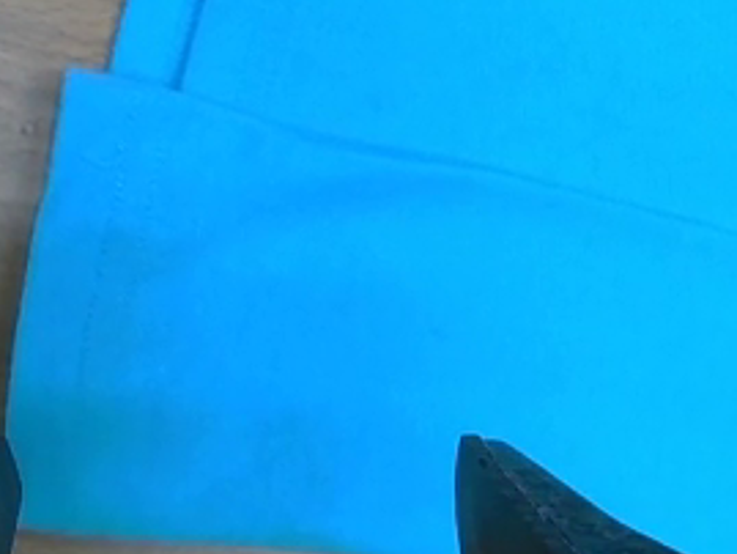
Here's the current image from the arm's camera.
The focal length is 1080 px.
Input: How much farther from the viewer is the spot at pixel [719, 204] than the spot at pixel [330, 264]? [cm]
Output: Approx. 3.7 centimetres
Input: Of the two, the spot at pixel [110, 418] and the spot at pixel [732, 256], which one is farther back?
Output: The spot at pixel [732, 256]
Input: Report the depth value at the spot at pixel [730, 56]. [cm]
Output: Approx. 26.3 centimetres
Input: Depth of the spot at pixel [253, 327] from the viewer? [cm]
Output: Approx. 22.0 centimetres
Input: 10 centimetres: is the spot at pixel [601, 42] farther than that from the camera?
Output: Yes
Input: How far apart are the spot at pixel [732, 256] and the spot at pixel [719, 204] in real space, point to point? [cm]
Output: Approx. 1.3 centimetres
